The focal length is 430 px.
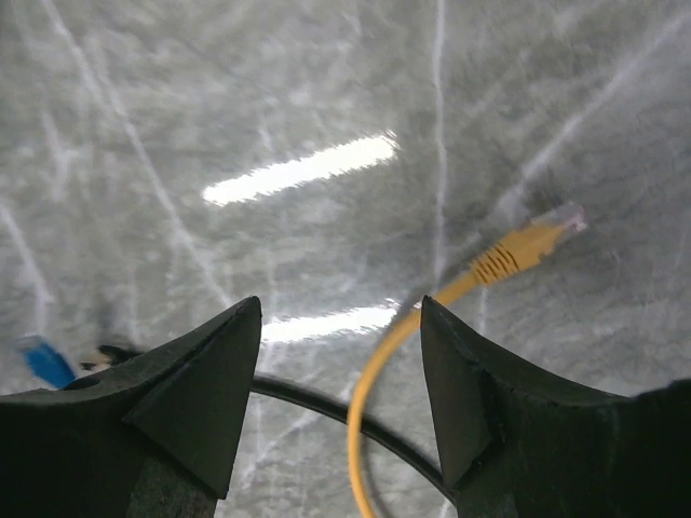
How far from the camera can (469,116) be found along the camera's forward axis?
0.160 m

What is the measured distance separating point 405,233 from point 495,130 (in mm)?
53

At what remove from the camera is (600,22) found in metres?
0.141

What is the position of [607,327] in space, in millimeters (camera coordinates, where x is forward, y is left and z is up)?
(167, -101, -28)

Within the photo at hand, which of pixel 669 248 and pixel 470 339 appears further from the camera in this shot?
pixel 669 248

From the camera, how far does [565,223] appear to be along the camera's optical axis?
6.06 inches

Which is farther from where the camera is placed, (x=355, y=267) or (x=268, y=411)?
(x=268, y=411)

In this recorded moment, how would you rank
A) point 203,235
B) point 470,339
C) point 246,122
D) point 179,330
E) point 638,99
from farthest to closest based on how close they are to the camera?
point 179,330, point 203,235, point 246,122, point 638,99, point 470,339

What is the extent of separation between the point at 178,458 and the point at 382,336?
4.89 inches

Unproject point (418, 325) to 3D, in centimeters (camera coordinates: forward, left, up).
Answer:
(18.8, -2.9, -3.0)

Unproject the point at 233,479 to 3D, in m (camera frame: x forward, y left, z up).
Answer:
(0.250, 0.071, -0.132)

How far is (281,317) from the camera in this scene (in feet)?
0.685

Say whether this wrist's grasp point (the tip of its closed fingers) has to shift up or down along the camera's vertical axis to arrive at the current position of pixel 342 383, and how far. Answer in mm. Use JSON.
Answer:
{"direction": "down", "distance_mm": 44}

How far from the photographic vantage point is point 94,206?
0.731 feet

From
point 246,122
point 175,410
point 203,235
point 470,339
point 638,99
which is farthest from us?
point 203,235

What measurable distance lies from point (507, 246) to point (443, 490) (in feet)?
0.432

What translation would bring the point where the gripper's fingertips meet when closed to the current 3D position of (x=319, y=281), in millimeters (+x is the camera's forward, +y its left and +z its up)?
(48, 11, 7)

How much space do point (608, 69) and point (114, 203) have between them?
226 mm

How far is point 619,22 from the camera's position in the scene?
139mm

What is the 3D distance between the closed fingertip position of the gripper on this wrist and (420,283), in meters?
0.049

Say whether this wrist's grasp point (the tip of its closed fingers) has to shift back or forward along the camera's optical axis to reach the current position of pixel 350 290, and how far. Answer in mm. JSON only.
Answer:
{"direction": "forward", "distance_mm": 45}

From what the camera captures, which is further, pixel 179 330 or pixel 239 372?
pixel 179 330

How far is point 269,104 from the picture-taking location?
0.592ft

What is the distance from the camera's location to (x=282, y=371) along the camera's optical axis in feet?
0.715

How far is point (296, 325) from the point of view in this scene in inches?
8.17

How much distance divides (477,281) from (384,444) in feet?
0.330

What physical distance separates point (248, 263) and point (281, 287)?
0.020m
